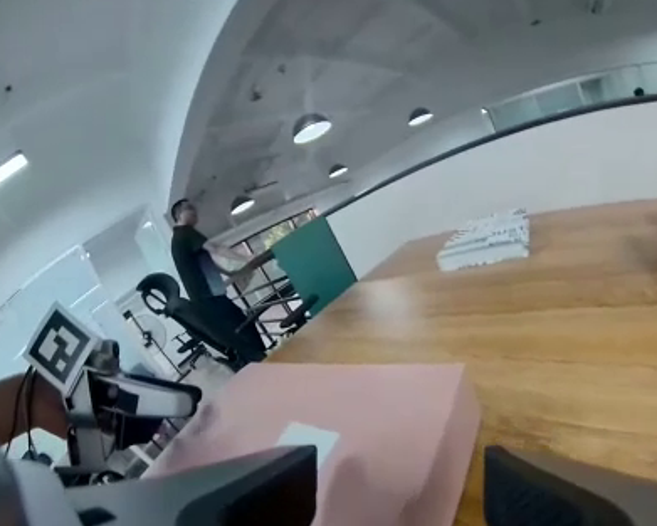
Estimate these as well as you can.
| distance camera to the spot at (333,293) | 137 cm. |
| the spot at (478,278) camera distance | 37 cm. |
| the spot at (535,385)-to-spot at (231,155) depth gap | 510 cm. |
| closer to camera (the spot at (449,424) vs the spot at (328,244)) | The spot at (449,424). |
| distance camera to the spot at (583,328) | 16 cm. |
